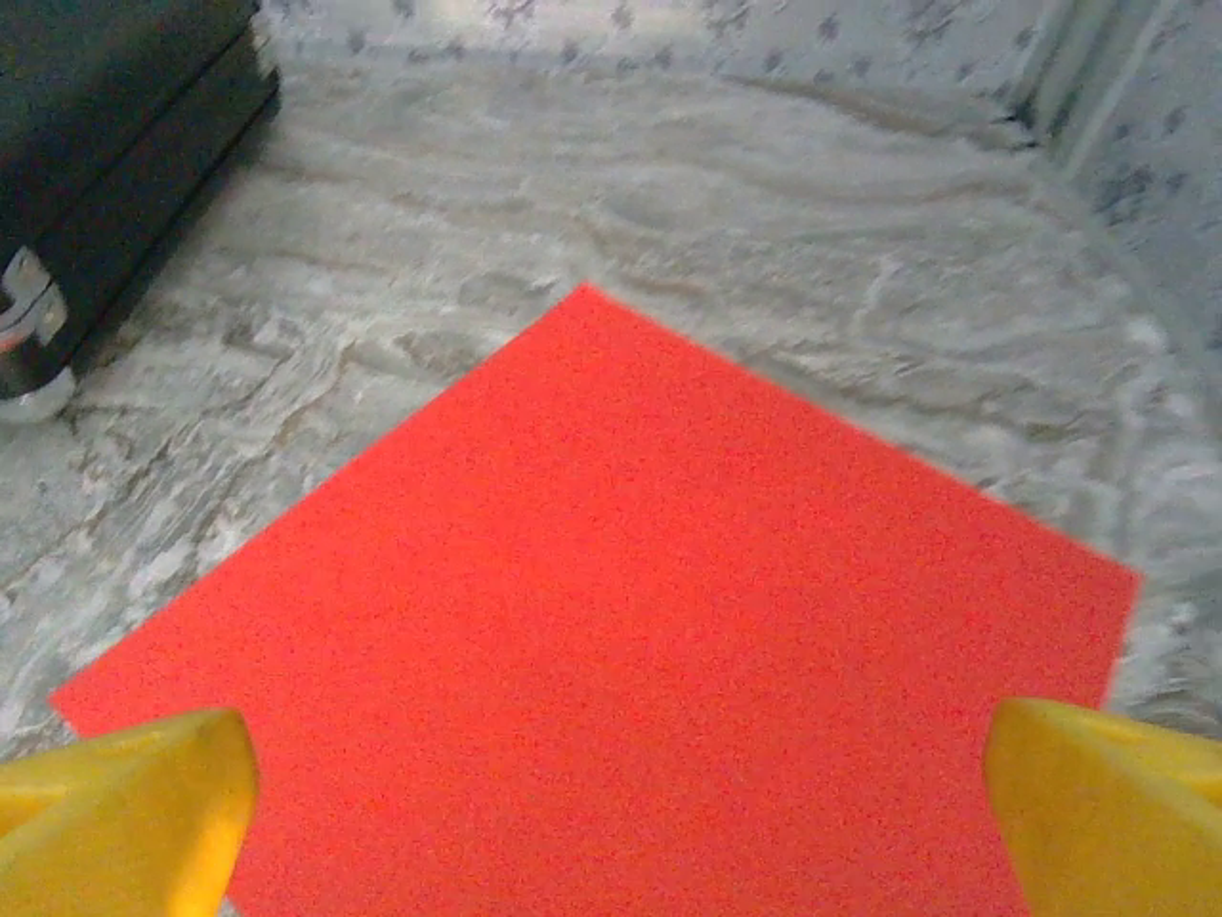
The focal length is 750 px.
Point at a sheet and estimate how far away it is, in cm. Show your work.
Position in the image: (631, 575)
Opposite edges: (176, 601), (1133, 601)
Size in the image = 1133 − 176 = 957 px
Real size ≈ 25.0 cm
Distance from the camera = focal length × real size ÷ size in the image = 750 × 25.0 ÷ 957 = 19.6 cm
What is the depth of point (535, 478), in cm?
21.4
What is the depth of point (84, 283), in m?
0.207
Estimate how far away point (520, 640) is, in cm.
18.2
